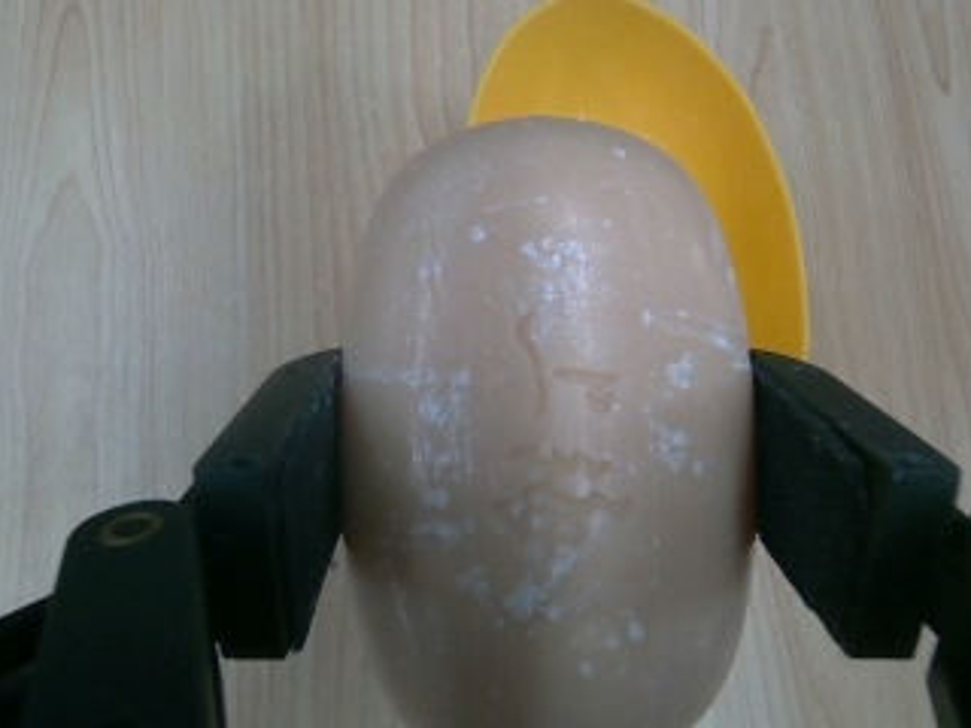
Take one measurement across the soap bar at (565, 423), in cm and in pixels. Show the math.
Physical size ~ 5.3 cm
Opposite edges: (344, 423), (751, 423)
Size in the image = 751 - 344 = 407 px
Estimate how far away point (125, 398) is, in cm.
19.4
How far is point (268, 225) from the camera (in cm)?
20.3
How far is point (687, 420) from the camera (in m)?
0.08
